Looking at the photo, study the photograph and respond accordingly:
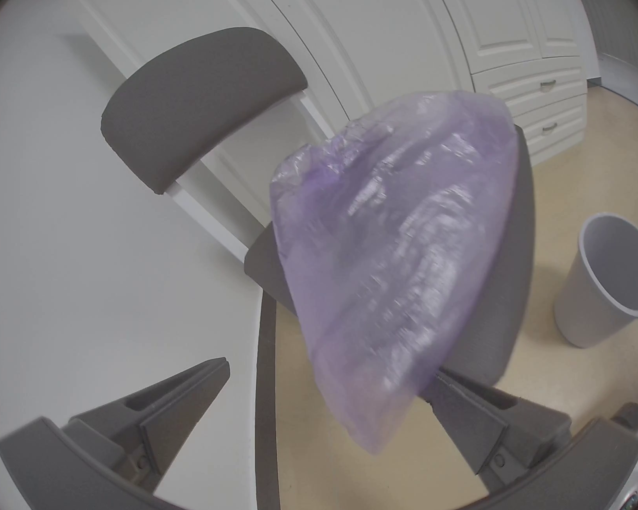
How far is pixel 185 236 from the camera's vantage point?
1.987ft

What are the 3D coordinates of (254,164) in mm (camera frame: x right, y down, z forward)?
(-179, -253, 523)

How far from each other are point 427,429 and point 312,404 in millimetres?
332

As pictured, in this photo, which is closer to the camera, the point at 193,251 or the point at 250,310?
the point at 193,251

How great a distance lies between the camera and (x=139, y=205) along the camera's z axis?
1.561 feet

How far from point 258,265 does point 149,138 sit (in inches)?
10.06

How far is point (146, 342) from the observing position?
35.3 centimetres

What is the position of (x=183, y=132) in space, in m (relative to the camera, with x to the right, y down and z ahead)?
(-0.205, -0.188, 0.245)

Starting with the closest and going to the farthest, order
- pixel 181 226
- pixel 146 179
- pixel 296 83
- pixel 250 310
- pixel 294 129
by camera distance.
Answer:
1. pixel 146 179
2. pixel 296 83
3. pixel 294 129
4. pixel 181 226
5. pixel 250 310

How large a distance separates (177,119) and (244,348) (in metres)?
0.637

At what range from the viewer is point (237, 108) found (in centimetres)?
28.9

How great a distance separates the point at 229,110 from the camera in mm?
282

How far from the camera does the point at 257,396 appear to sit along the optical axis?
1.764 feet

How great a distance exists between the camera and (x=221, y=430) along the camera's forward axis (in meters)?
0.383

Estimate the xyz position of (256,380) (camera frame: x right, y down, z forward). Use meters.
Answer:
(-0.205, 0.404, 0.573)

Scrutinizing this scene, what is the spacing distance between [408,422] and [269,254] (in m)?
0.501

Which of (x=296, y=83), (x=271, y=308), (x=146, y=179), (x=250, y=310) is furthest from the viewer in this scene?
(x=271, y=308)

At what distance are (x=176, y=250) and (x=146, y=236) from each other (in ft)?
0.339

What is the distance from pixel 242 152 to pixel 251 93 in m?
0.218

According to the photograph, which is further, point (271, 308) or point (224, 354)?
point (271, 308)

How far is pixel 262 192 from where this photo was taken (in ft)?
1.915

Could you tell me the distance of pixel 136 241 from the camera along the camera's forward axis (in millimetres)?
435

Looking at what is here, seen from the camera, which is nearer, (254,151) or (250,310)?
(254,151)
